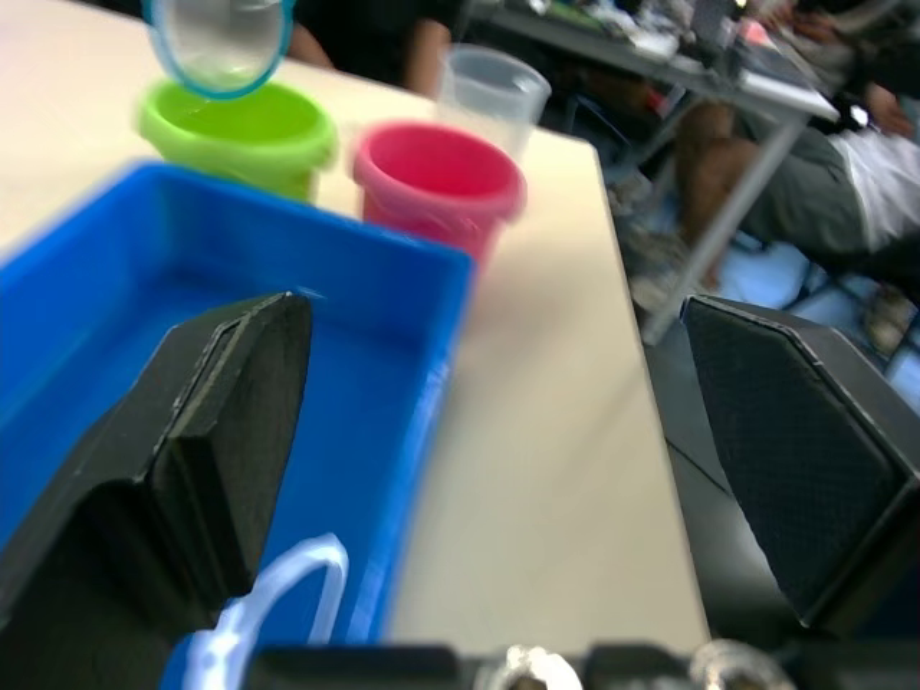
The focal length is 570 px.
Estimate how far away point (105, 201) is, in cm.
27.3
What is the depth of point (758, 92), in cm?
98.5
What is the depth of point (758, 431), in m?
0.08
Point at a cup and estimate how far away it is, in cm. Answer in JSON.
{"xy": [493, 97], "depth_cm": 43.8}
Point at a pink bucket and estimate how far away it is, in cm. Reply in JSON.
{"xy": [442, 207], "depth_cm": 30.3}
